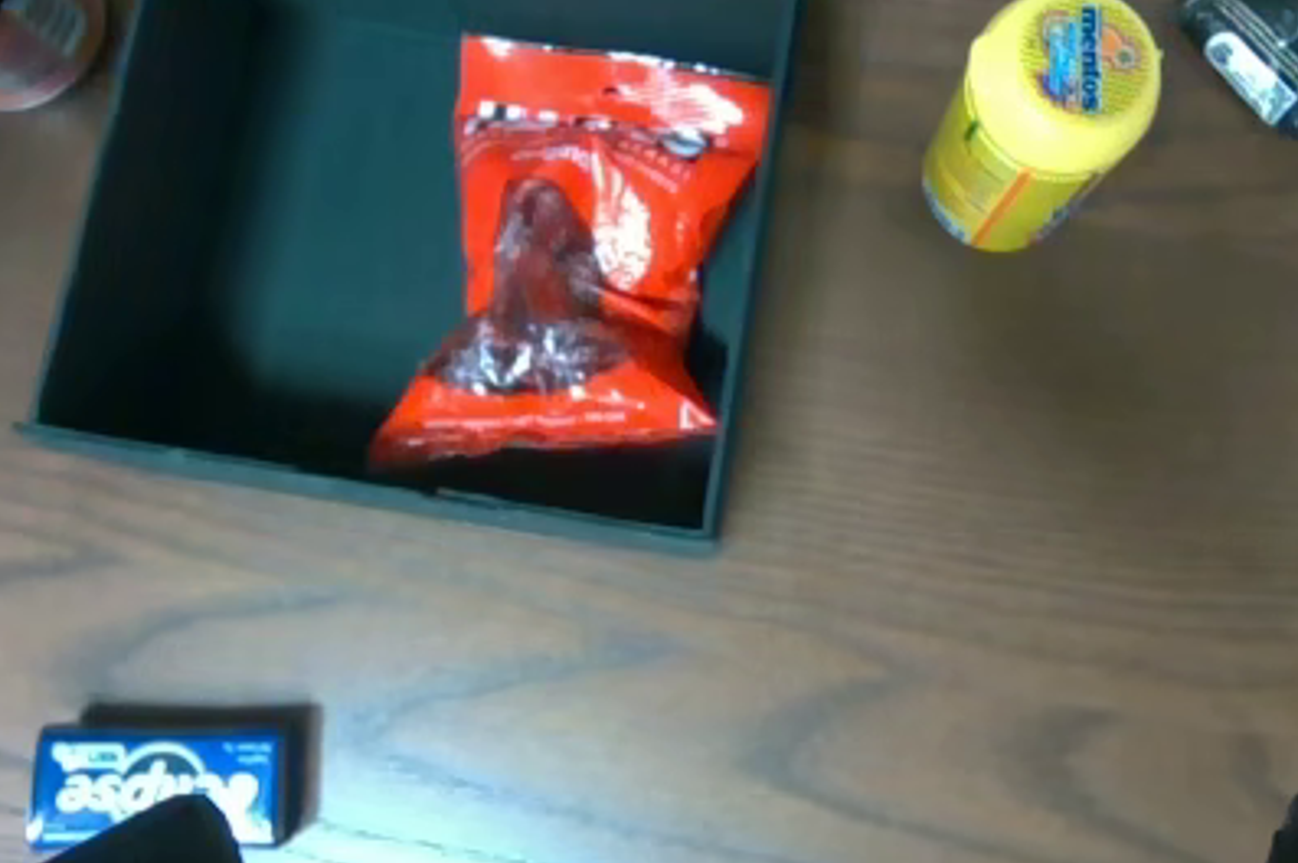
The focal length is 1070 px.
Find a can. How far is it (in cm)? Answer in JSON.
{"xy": [1051, 116], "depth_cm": 30.7}
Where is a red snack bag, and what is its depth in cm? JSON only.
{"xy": [606, 135], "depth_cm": 35.0}
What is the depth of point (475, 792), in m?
0.361
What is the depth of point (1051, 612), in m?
0.380
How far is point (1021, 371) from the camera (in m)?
0.391
